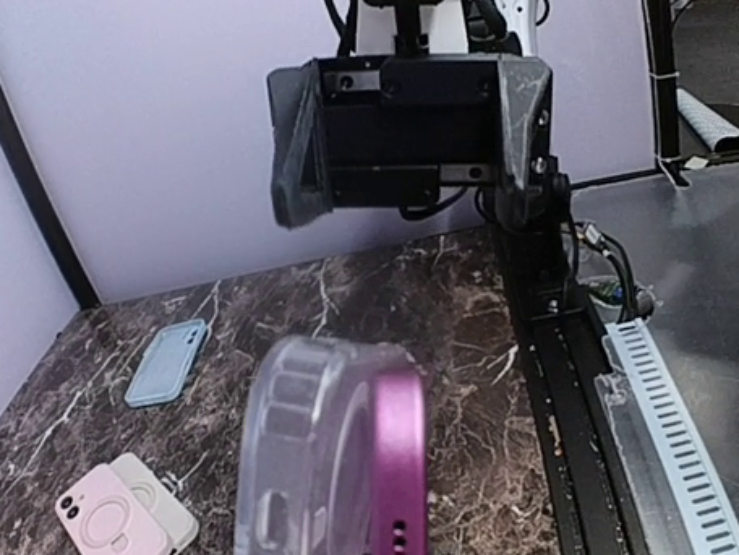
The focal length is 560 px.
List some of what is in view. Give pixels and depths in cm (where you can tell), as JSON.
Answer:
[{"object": "phone", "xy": [399, 526], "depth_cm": 6.5}, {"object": "clear case", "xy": [289, 510]}]

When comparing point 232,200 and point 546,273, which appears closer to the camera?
point 546,273

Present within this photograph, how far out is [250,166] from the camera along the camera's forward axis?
0.816m

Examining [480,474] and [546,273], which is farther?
[546,273]

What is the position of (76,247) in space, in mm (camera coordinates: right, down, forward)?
(-537, -56, 927)

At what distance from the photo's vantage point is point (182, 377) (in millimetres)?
625

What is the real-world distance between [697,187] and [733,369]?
37.8 centimetres

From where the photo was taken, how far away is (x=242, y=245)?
2.924ft

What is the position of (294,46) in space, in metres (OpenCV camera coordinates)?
(-0.104, -0.315, 0.713)

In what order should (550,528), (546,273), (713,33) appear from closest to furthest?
1. (550,528)
2. (546,273)
3. (713,33)

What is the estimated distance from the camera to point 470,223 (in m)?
0.810

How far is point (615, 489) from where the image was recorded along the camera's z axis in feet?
1.176

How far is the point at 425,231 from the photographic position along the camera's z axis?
2.688 feet

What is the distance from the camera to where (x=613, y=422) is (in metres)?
0.408

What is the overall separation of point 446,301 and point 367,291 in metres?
0.111

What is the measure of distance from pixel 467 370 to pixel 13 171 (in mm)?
815

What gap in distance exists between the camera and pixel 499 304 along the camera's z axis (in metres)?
0.593

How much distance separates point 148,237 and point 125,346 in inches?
9.26
